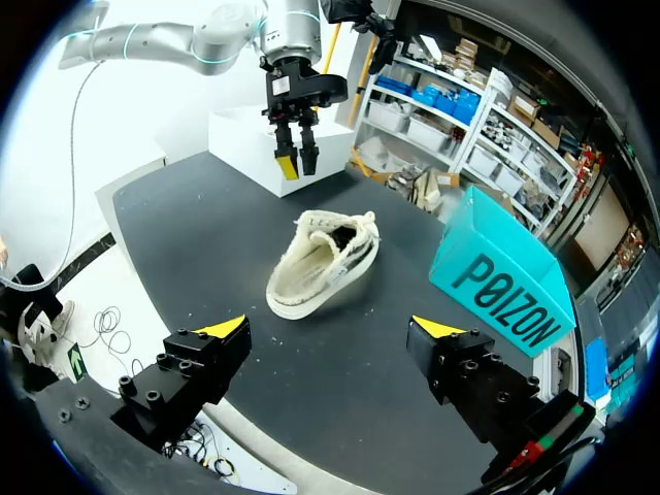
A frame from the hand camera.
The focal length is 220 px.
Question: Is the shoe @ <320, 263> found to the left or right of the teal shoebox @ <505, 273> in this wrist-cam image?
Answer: Left.

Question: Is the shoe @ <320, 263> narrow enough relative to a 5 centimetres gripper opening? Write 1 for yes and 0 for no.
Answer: 0

